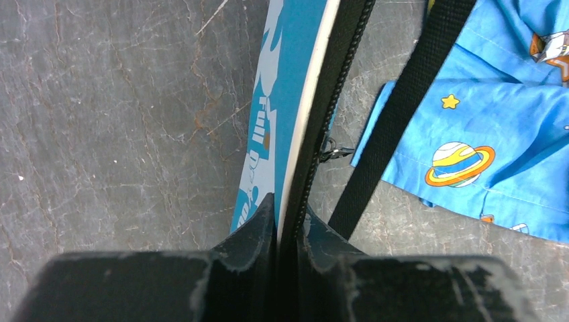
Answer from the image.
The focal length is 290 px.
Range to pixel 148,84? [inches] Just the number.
10.4
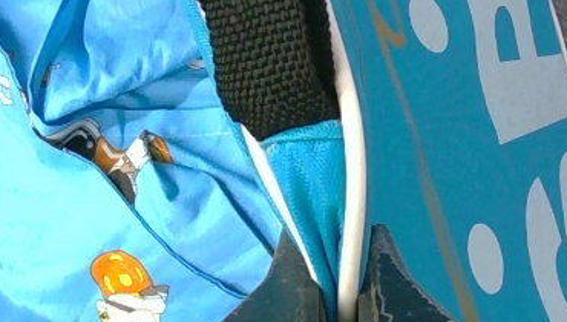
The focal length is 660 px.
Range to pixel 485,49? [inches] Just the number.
8.2
